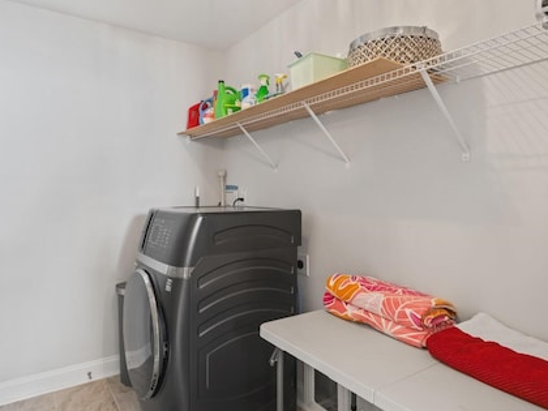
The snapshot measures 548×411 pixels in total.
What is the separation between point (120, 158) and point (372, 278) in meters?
1.98

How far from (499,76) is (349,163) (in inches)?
30.9

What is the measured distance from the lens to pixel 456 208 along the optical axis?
150 centimetres

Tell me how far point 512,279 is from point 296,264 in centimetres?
104

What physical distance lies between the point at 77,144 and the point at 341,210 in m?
1.86

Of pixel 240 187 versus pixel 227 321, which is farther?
pixel 240 187

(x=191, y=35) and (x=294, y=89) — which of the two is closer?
(x=294, y=89)

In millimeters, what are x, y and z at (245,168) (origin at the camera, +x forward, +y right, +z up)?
(2842, -216, 282)

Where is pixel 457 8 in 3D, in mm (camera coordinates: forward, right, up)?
(1483, 734, 791)

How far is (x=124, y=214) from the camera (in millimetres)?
2757

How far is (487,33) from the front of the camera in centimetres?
139

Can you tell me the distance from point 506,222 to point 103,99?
257 centimetres

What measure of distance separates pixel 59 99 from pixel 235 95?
1.21 metres

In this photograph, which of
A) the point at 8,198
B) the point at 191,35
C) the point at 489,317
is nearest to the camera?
the point at 489,317

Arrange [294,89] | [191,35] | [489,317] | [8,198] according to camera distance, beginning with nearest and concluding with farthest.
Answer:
[489,317]
[294,89]
[8,198]
[191,35]

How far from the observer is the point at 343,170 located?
200 cm

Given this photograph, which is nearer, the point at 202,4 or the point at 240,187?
the point at 202,4

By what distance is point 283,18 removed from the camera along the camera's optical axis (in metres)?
2.42

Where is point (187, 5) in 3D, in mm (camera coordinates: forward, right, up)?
(2386, -566, 1301)

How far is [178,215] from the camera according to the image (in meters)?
1.83

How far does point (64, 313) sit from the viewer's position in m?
2.56

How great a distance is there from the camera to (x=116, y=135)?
2.70 metres

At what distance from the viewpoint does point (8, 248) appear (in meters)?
2.36
